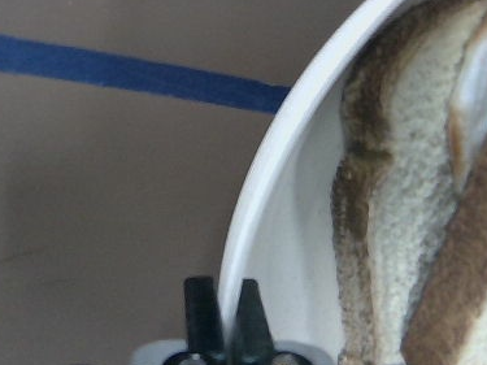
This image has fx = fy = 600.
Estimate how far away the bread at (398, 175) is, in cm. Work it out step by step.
True size ~ 2.9 cm
Edge pixels: (342, 162), (452, 188)
Size in pixels = sqrt((452 - 342)**2 + (188 - 162)**2) = 113 px
Distance from the camera = focal length * true size / size in pixels = 600 * 2.9 / 113 = 15.4 cm
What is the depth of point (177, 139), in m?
0.203
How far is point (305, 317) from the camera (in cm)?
17.3
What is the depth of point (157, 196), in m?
0.205
